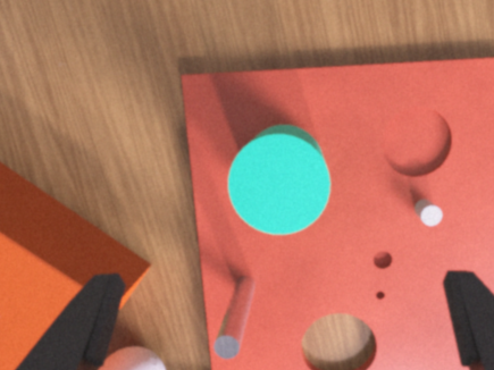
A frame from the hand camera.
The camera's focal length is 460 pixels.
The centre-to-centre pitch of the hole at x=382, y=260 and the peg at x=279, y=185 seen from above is 8cm.
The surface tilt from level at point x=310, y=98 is 0 degrees.
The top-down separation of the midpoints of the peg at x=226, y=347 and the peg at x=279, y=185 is 7cm.
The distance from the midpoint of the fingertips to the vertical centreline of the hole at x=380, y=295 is 8cm.
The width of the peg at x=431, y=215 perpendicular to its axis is 1cm.
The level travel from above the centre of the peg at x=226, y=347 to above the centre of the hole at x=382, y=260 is 8cm.
